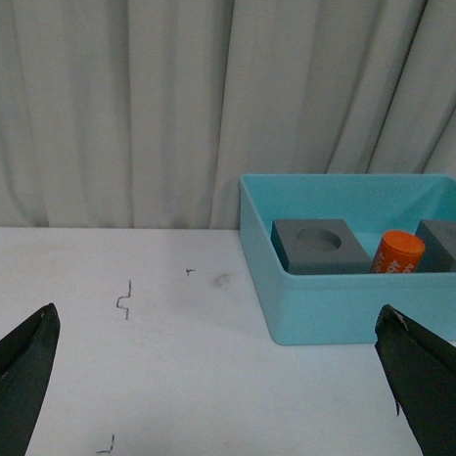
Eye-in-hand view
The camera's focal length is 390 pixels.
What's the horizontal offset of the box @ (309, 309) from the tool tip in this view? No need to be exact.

right by 13 cm

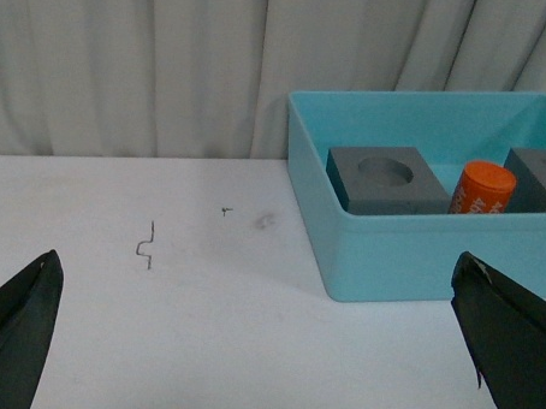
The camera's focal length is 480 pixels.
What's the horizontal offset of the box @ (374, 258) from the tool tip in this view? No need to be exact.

right by 13 cm

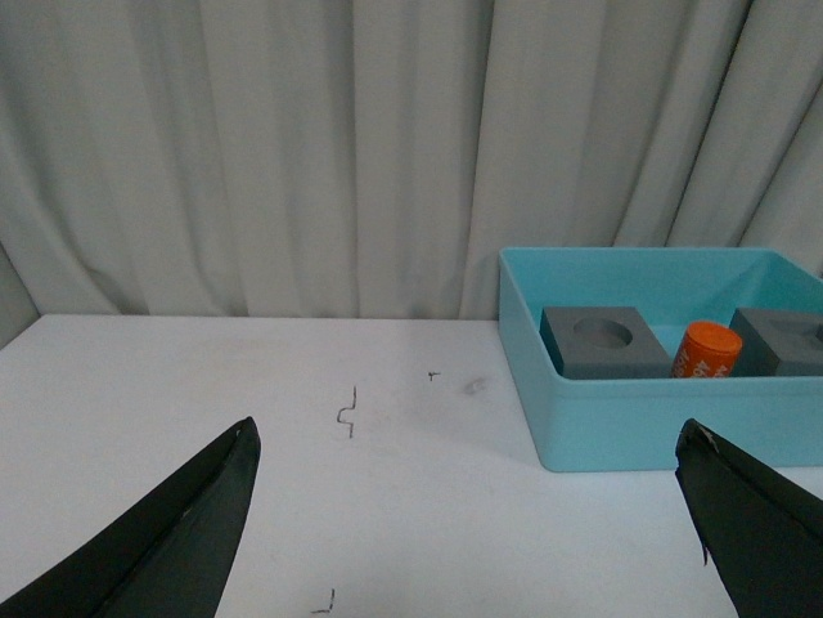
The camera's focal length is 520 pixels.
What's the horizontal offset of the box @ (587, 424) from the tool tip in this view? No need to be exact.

right by 13 cm

